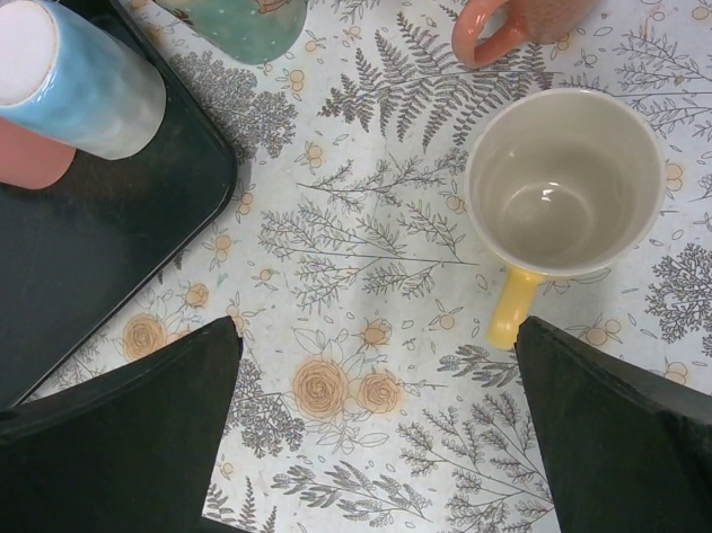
Would the yellow handle appear on the right or left if this photo were shown mirrored? -> left
Wiping the photo from its left edge toward its right edge, which gets reached sooner, the blue mug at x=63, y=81 or the yellow handle? -> the blue mug
If the black tray at x=24, y=263 were dragged vertically to the bottom of the photo, would the bottom-right quarter contain it? -> no
If a grasp were aimed at the exact centre of this view, on which side of the blue mug would the gripper close, left or right? -> right
